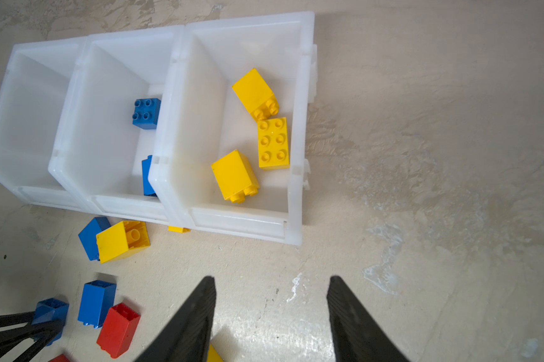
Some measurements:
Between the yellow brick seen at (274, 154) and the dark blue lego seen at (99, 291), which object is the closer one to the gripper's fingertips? yellow brick
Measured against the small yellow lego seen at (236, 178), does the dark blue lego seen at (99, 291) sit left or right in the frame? left
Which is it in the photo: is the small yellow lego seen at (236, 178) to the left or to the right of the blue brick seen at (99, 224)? right
